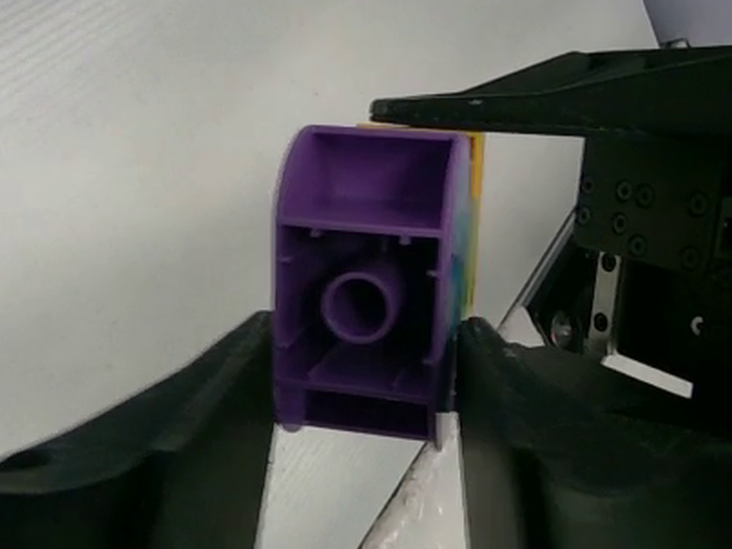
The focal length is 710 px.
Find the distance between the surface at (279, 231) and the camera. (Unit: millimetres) 131 millimetres
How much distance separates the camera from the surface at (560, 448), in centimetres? 7.9 centimetres
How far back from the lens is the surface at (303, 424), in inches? 5.6 inches
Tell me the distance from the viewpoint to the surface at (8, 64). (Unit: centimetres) 28.7 centimetres
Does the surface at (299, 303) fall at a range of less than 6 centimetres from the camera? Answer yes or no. no
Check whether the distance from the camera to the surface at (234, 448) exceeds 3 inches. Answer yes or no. yes
